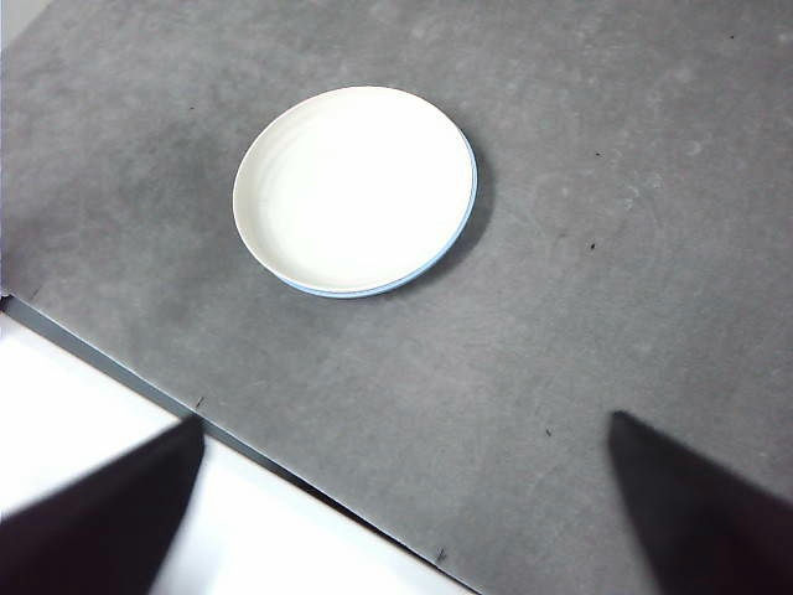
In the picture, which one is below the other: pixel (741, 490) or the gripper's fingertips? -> pixel (741, 490)
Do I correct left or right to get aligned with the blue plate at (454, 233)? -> right
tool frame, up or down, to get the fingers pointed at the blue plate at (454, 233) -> down
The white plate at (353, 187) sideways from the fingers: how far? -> left: 0.046 m
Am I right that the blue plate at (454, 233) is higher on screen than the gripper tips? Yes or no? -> yes
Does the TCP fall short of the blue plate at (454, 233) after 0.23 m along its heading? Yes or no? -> yes
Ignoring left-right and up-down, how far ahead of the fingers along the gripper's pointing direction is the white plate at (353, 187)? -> 0.385 m
